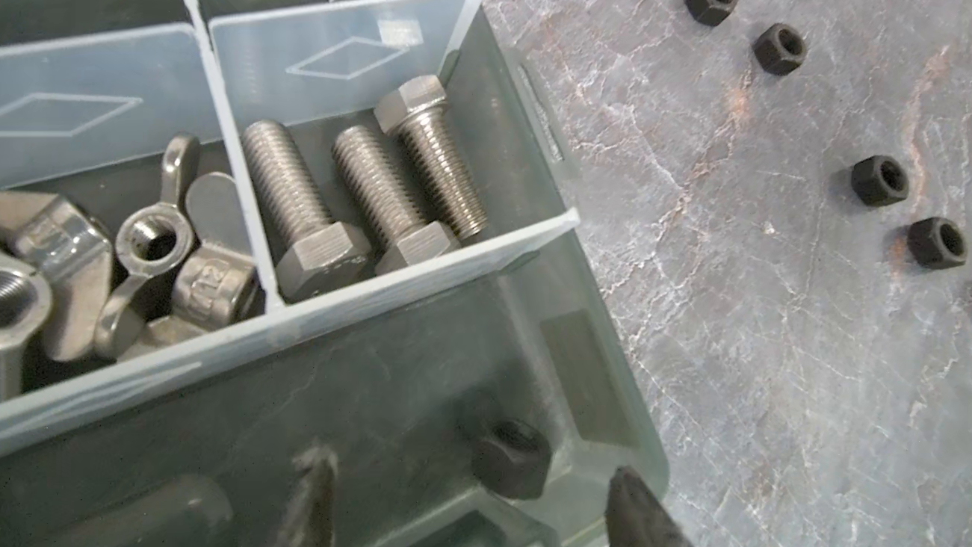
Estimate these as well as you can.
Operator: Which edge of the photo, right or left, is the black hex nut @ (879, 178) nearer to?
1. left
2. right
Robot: 2
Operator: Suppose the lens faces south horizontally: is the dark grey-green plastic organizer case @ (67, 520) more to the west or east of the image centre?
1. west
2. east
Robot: 2
